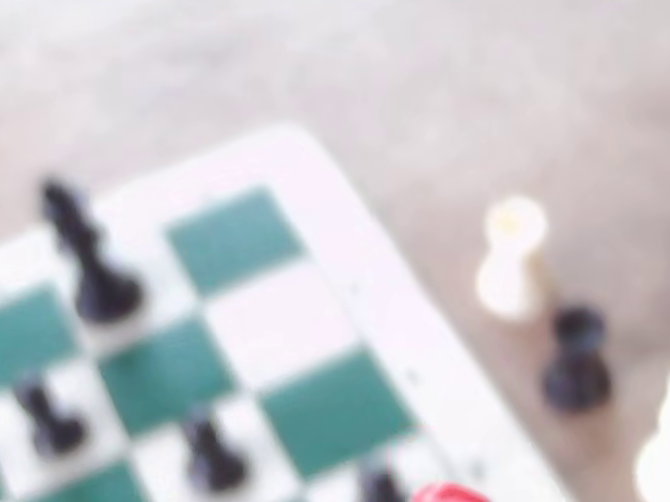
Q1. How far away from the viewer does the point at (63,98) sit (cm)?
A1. 40.5 cm

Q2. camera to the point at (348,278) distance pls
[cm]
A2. 34.9 cm

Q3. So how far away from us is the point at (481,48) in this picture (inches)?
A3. 15.5 in

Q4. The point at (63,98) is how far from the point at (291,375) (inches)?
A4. 5.4 in

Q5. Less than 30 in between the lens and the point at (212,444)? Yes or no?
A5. yes

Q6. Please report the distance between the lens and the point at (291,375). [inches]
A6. 13.1 in

